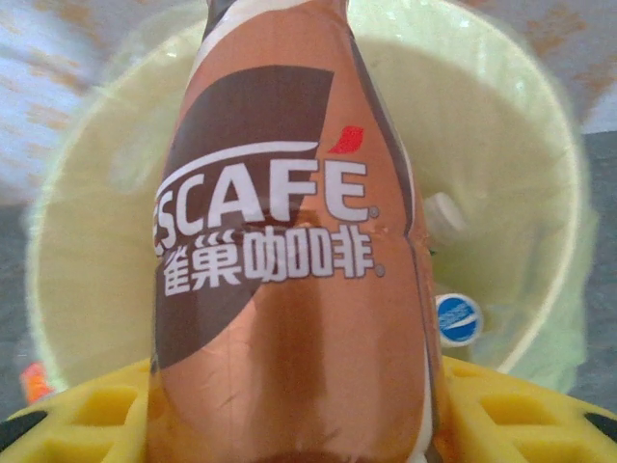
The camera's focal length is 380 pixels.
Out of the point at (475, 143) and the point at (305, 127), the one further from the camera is the point at (475, 143).
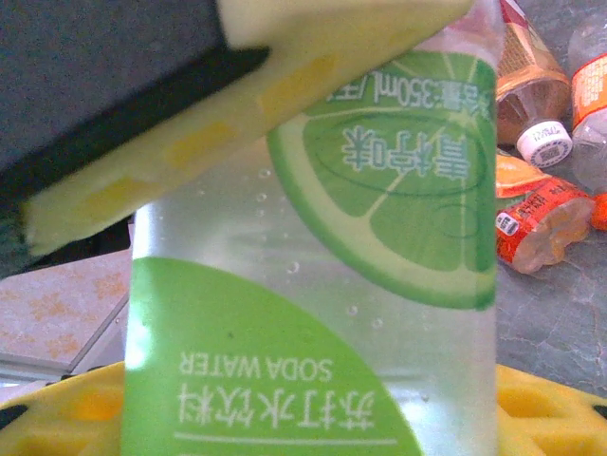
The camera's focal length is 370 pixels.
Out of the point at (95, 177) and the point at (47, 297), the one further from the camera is the point at (47, 297).
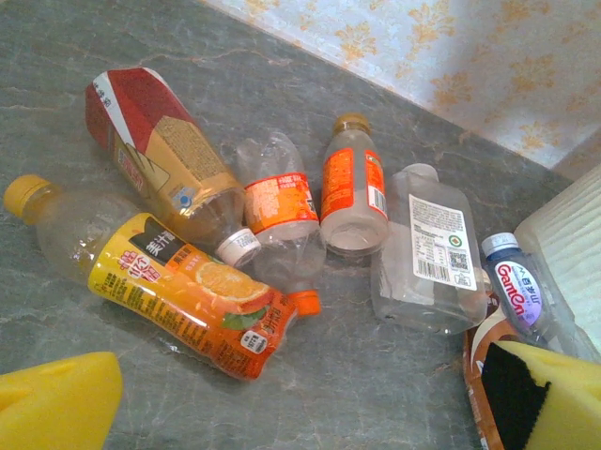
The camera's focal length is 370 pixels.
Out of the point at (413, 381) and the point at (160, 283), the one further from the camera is the point at (413, 381).
